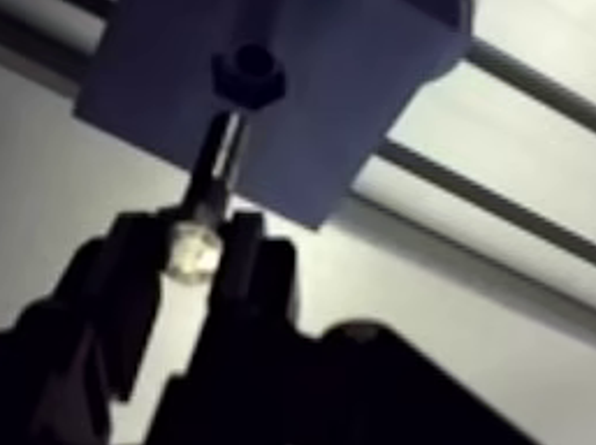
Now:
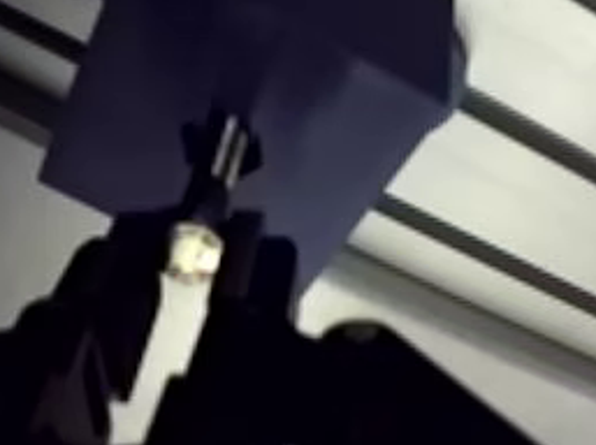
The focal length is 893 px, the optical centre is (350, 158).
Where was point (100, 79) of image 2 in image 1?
[131, 25]
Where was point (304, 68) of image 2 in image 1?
[323, 1]
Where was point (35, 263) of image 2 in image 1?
[58, 214]
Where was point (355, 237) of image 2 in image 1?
[359, 183]
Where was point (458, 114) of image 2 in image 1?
[462, 63]
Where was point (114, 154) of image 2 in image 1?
[144, 87]
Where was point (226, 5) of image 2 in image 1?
out of view
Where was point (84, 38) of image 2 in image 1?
out of view
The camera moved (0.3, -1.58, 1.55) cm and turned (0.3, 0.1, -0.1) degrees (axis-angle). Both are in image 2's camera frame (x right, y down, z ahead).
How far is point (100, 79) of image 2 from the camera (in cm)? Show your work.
In image 1: (131, 25)
Lens distortion: too large to triangulate
Estimated depth ~ 19.1 cm
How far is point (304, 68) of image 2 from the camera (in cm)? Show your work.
In image 1: (323, 1)
Lens distortion: small
With the camera's turn undone = (323, 1) rotated by (-0.3, -0.1, 0.1) degrees = (322, 6)
Disparity in y = 6 - 68 = -62 px
Pixels from centre = 6 - 158 = -152 px
Depth = (focal length * move down - pixels from centre * move ahead) / disparity = (893 * (-1.58) - (-152) * 1.55) / (-62) = (-1410.94 - (-235.6)) / (-62) = -1175.34 / (-62) = 19.0 cm
